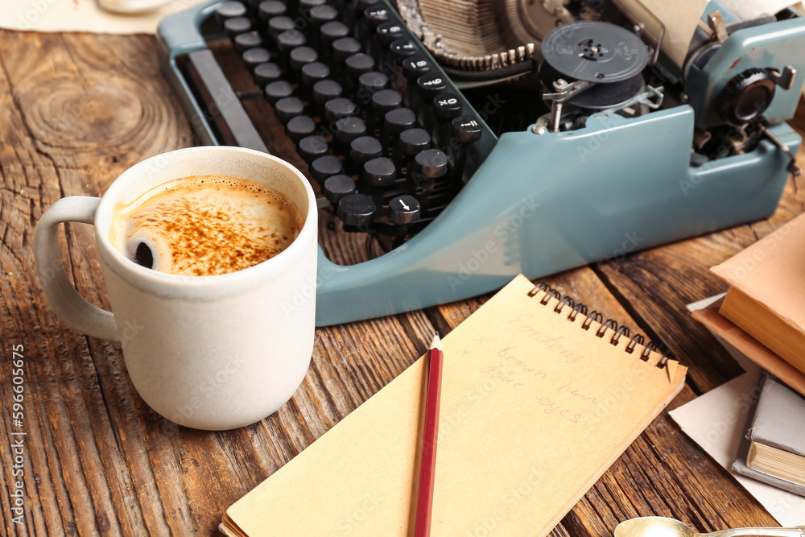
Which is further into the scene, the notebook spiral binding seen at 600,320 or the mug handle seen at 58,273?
the notebook spiral binding
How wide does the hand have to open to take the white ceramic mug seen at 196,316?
~98 mm
